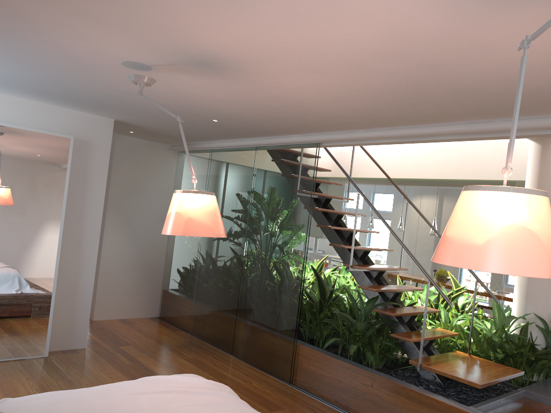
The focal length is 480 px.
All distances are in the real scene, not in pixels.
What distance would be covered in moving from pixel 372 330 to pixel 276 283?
3.55ft

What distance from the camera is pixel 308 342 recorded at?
4734mm

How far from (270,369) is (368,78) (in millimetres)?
3139

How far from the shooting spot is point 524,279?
14.5 feet

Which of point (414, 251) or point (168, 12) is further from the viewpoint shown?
point (414, 251)

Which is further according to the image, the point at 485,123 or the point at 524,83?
the point at 485,123

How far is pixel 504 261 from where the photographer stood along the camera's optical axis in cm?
125

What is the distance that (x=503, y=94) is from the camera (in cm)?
258

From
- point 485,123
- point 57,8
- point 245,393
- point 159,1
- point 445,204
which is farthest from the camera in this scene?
point 445,204

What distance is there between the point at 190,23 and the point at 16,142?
287 centimetres

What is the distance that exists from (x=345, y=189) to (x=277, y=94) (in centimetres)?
445

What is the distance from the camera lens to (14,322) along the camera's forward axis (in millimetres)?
4269

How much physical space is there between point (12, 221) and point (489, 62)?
3972 millimetres

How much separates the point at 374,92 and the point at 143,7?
1430 millimetres

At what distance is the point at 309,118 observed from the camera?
3745mm

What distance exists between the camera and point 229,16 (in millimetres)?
1972

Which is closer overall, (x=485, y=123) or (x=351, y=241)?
(x=485, y=123)

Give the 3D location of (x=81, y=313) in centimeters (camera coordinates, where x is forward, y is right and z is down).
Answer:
(479, -195, 108)

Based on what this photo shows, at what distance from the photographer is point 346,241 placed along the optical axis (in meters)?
4.85

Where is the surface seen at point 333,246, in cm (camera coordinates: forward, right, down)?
(454, 56, 38)

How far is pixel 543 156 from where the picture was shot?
4.40 metres

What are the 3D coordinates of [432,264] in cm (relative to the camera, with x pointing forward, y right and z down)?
(619, 203, 76)

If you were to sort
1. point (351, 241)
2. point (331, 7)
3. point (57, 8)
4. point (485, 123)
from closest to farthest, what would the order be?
point (331, 7) → point (57, 8) → point (485, 123) → point (351, 241)
